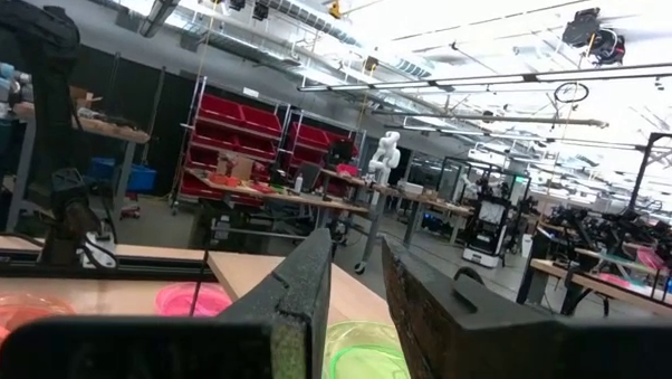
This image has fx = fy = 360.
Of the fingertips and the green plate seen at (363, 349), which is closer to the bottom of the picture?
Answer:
The green plate seen at (363, 349)
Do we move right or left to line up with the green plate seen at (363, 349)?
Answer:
right
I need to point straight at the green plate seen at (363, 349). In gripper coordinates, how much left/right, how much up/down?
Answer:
Right 2.9 centimetres, then down 18.6 centimetres
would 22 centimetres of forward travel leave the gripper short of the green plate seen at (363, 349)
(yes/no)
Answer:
No
